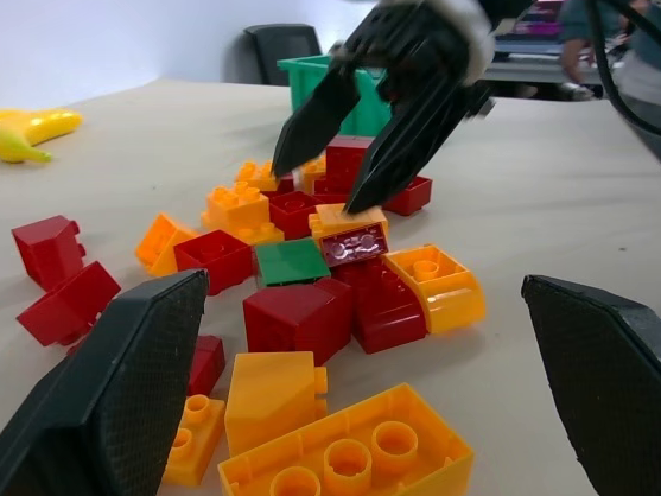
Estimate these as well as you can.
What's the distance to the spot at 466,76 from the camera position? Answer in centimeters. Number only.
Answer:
20.9
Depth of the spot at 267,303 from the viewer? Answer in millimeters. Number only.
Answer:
194
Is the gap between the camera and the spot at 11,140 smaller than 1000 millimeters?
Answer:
yes
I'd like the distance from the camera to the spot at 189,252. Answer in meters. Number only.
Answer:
0.252
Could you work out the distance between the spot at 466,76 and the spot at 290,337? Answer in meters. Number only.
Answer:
0.138
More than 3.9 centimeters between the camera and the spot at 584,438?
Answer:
yes
